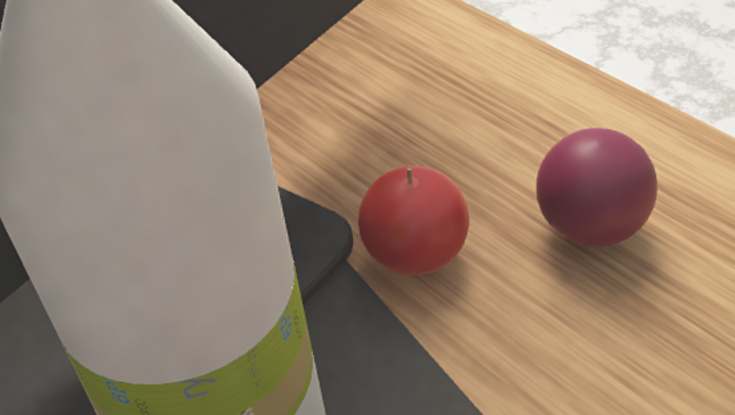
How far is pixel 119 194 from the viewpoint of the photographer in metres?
0.28

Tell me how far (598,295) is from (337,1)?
24.0 centimetres

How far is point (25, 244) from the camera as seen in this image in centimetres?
29.8

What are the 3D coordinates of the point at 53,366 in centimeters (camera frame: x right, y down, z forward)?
(-16.6, 8.4, 52.8)

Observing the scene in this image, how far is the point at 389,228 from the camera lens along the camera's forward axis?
530 mm

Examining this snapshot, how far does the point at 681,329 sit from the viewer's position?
52.2 cm

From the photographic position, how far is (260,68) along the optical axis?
1.894ft

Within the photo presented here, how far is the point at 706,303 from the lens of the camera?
533 millimetres

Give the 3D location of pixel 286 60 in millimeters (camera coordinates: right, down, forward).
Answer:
(-48, -88, 596)

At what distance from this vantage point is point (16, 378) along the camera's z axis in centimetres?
52.5

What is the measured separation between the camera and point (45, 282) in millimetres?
310

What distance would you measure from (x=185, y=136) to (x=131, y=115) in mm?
17

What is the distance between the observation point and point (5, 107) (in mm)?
279

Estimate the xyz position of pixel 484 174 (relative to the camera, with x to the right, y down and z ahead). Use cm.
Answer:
(7.3, -2.0, 62.1)
